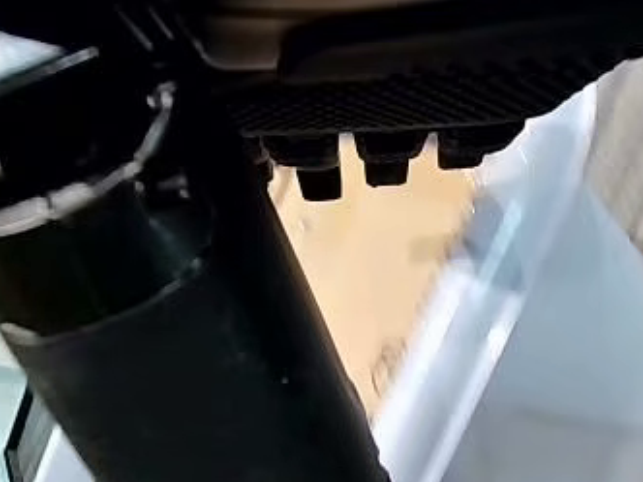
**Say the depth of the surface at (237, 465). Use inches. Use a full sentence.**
From the lens, the surface at (237, 465) is about 2.6 in away.

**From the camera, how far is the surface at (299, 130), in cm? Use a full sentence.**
From the lens, the surface at (299, 130) is about 7.3 cm away.

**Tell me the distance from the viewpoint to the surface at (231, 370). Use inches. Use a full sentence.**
In this image, the depth of the surface at (231, 370) is roughly 2.5 in.

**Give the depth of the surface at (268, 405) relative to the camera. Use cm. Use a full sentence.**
The surface at (268, 405) sits 6.5 cm from the camera.

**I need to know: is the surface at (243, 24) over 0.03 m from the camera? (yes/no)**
Yes

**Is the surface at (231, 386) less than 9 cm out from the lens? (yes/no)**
Yes

